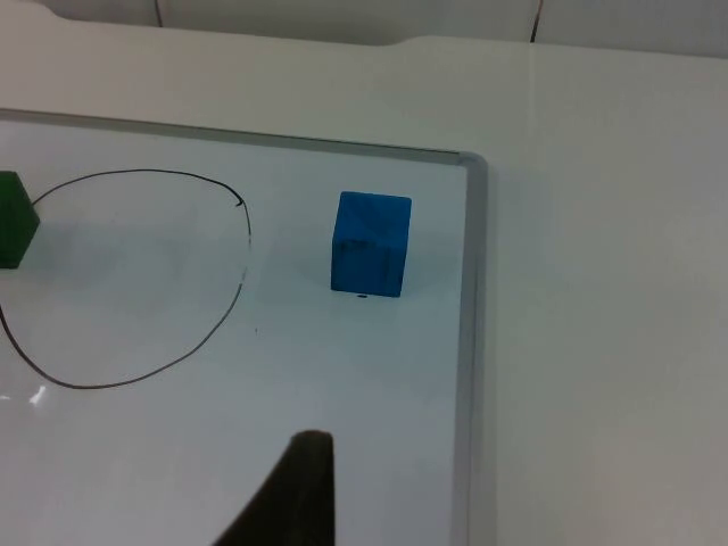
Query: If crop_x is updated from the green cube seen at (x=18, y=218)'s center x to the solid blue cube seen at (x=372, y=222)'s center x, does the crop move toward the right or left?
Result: right
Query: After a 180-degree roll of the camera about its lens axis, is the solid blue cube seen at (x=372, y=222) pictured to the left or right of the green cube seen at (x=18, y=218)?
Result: left
